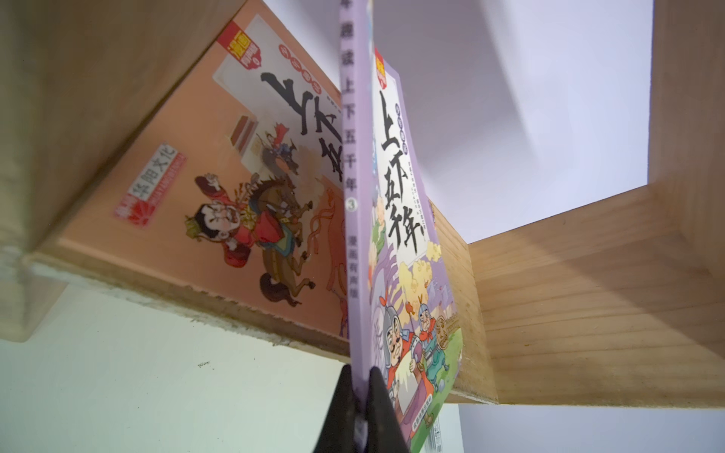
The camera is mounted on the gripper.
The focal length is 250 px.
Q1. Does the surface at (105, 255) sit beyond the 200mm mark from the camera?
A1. nope

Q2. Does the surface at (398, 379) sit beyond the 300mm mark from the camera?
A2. nope

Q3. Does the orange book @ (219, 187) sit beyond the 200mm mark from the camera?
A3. nope

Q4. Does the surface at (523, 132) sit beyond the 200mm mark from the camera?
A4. yep

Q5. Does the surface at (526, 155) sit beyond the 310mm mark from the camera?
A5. yep

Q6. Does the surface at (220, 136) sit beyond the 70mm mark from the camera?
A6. yep

